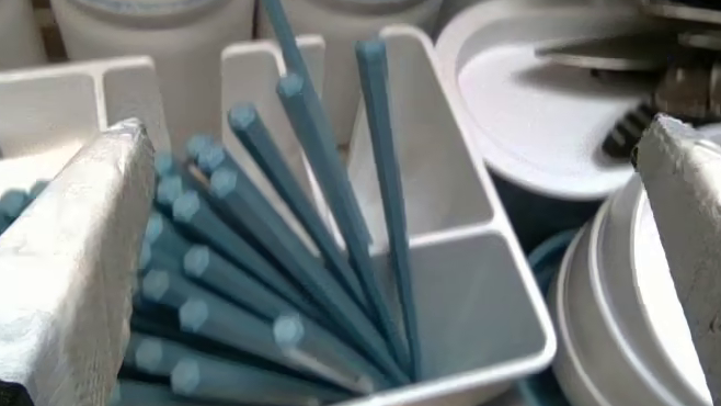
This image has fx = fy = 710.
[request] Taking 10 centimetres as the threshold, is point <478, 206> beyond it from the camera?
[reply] yes
